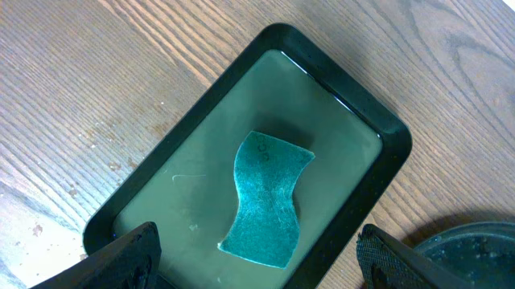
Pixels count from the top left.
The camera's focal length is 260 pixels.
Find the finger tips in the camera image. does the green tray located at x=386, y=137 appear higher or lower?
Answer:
Higher
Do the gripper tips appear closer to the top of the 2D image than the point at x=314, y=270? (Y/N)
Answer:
Y
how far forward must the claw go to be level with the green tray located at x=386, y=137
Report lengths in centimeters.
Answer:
About 19.1 centimeters
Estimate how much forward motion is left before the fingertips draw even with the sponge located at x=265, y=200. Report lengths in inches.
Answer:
About 4.9 inches
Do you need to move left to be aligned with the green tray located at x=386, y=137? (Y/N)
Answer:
N
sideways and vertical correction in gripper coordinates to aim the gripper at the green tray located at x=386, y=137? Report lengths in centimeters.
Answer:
Right 14.1 centimeters, down 4.7 centimeters
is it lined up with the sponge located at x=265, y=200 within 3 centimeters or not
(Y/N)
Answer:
N
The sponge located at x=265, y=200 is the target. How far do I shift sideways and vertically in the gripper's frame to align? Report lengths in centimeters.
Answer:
Right 0.7 centimeters, down 8.0 centimeters
